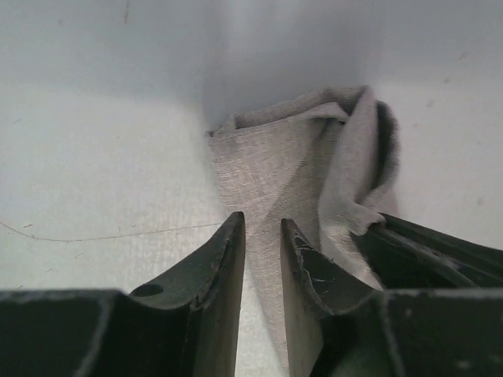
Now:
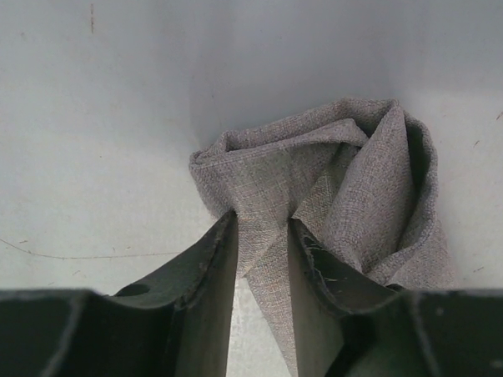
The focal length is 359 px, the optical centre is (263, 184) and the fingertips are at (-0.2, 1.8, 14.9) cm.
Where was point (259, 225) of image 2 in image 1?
[262, 190]
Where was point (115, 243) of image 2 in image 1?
[121, 222]
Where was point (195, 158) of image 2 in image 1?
[211, 135]
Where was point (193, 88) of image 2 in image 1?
[206, 75]
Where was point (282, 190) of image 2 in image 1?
[283, 157]
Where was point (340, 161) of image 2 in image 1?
[326, 135]
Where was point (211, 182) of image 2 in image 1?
[225, 152]
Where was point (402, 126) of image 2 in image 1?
[374, 103]
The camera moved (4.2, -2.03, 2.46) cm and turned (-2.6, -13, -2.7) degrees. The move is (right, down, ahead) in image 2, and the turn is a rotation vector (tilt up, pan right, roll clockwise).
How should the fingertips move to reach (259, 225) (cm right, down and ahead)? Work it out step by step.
Match in image 1: (262, 190)
Lens distortion: small
Without the rotation = (262, 190) rotated by (2.6, 13, 2.7) degrees = (345, 175)
Disparity in x = 345 - 259 = 86 px
Pixels from centre = 345 - 263 = 82 px
Depth = (focal length · move right - pixels from centre · move ahead) / disparity = (359 · 4.2 - 82 · 2.46) / 86 = (1507.8 - 201.72) / 86 = 1306.08 / 86 = 15.2 cm
Right of the camera = (x - centre x) · depth / focal length = (259 - 263) · 15.2 / 359 = -0.2 cm
Down from the camera = (y - centre y) · depth / focal length = (225 - 184) · 15.2 / 359 = 1.7 cm
From the fingertips = (right, down, depth) - fingertips = (-0.2, 1.7, 15.2) - (-0.2, 1.8, 14.9) = (0.0, -0.1, 0.3) cm
Is that point where the fingertips would close? yes
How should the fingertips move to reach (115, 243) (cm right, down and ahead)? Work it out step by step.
Match in image 1: (121, 222)
Lens distortion: small
Without the rotation = (121, 222) rotated by (2.6, 13, 2.7) degrees = (208, 199)
Disparity in x = 208 - 115 = 93 px
Pixels from centre = 208 - 263 = -55 px
Depth = (focal length · move right - pixels from centre · move ahead) / disparity = (359 · 4.2 - (-55) · 2.46) / 93 = (1507.8 - (-135.3)) / 93 = 1643.1 / 93 = 17.7 cm
Right of the camera = (x - centre x) · depth / focal length = (115 - 263) · 17.7 / 359 = -7.3 cm
Down from the camera = (y - centre y) · depth / focal length = (243 - 184) · 17.7 / 359 = 2.9 cm
From the fingertips = (right, down, depth) - fingertips = (-7.3, 2.9, 17.7) - (-0.2, 1.8, 14.9) = (-7.1, 1.1, 2.8) cm
Is that point where the fingertips would close? no
